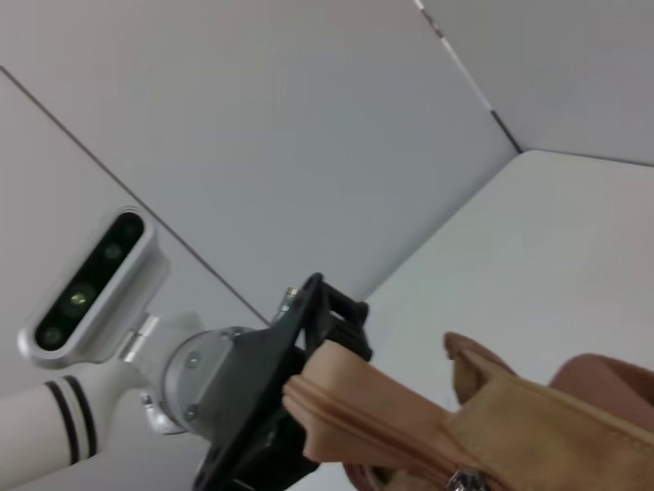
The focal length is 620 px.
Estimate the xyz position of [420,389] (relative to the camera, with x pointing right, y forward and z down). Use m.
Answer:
(0.085, 0.609, 0.140)

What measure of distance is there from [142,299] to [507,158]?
0.618 m

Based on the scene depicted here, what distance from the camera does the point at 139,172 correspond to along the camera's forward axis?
0.715 metres

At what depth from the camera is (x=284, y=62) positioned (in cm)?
73.7

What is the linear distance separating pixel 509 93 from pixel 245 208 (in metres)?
0.347

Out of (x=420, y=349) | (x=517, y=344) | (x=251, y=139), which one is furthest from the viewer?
(x=251, y=139)

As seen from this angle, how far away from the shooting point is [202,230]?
0.754 metres

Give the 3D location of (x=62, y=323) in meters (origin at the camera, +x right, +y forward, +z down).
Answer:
(-0.137, 0.315, 0.039)

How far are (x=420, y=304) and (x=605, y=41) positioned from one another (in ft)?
1.085

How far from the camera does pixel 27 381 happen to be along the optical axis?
0.717 metres

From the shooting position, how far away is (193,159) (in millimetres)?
730

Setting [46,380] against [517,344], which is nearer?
[517,344]

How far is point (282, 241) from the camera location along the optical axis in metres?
0.787

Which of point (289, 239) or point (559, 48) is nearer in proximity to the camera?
point (559, 48)

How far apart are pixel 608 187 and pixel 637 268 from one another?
0.452 ft

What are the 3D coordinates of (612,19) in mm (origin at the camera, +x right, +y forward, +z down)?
(228, 512, -186)

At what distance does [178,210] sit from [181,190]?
2.4 centimetres

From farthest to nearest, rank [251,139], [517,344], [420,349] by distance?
[251,139] > [420,349] > [517,344]

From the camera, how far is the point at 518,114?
2.515 feet

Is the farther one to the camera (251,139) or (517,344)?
(251,139)

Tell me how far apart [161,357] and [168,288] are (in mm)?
420

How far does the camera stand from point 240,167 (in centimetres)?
74.9

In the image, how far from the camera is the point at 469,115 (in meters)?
0.818
